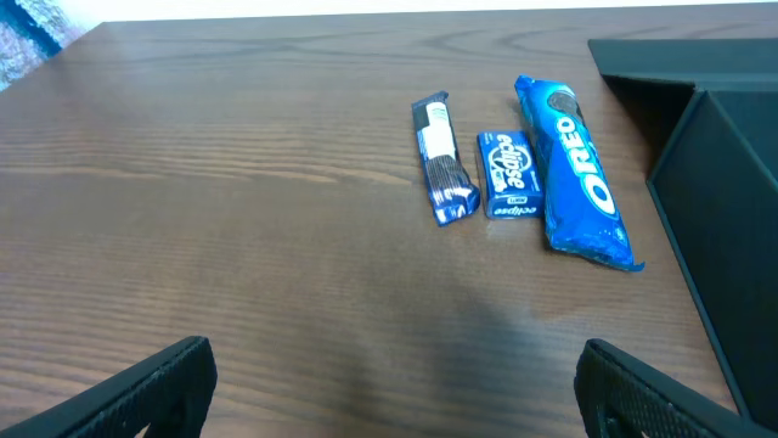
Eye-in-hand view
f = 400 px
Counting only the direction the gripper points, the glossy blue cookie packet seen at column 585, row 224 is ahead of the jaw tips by 13.8 centimeters.
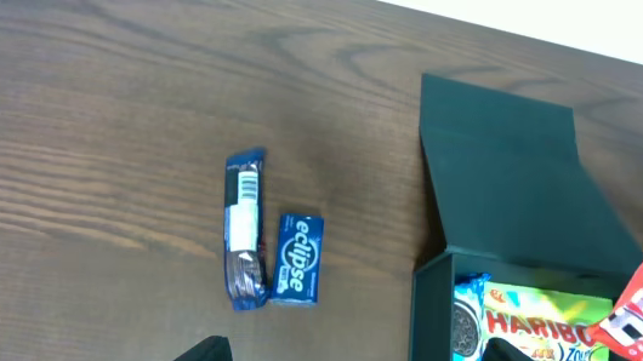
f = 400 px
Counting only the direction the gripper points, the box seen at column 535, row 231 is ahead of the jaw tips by 22.9 centimeters.
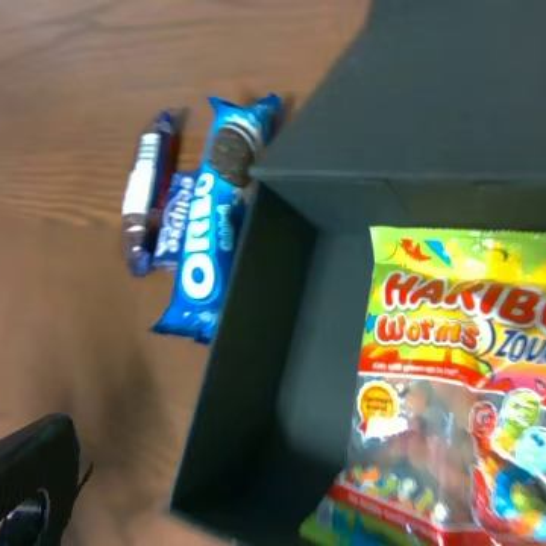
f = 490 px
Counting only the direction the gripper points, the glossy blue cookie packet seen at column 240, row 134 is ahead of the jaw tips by 28.4 centimeters.
